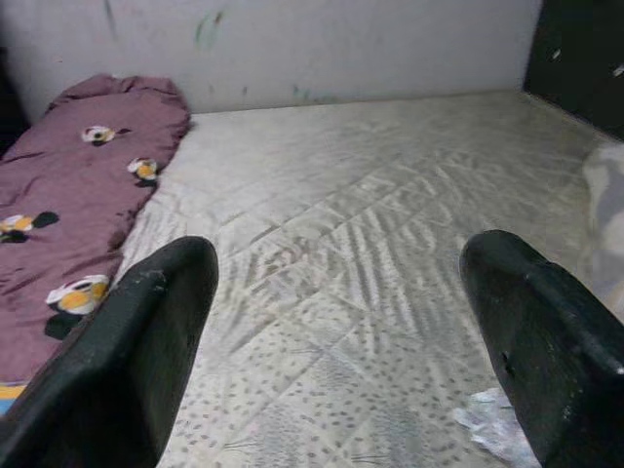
Query: Give the depth of the point at (435, 243) relative to the camera. Use cm. Tell me briefly.
Result: The point at (435, 243) sits about 71.0 cm away.
Query: Give the depth of the point at (322, 401) relative to the camera. Use cm. Tell me briefly.
Result: The point at (322, 401) sits about 47.2 cm away.
Query: Give the depth of the point at (395, 150) relative to the camera. Use cm. Tell me briefly.
Result: The point at (395, 150) sits about 103.2 cm away.
Query: Give the depth of the point at (496, 371) relative to the camera. Use cm. Tell me briefly.
Result: The point at (496, 371) sits about 8.6 cm away.
Query: Give the depth of the point at (254, 249) relative to the camera. Use cm. Tell me briefly.
Result: The point at (254, 249) sits about 72.6 cm away.
